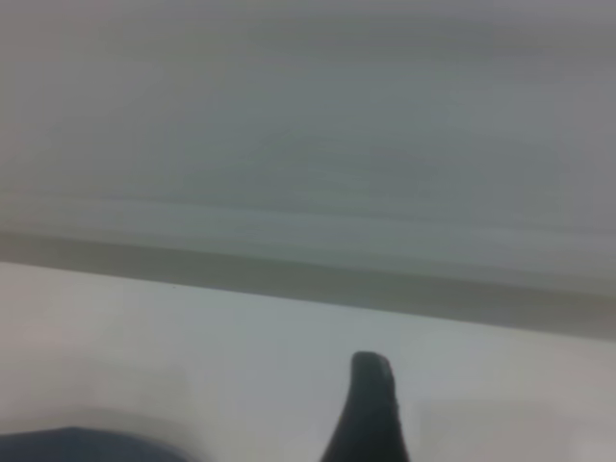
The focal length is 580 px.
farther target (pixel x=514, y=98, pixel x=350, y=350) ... pixel x=350, y=350
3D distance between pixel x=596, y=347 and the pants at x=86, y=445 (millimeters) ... 429
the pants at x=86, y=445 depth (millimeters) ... 482
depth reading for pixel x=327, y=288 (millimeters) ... 555
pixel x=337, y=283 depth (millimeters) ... 557
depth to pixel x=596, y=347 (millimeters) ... 495
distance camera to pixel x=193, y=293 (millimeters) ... 551
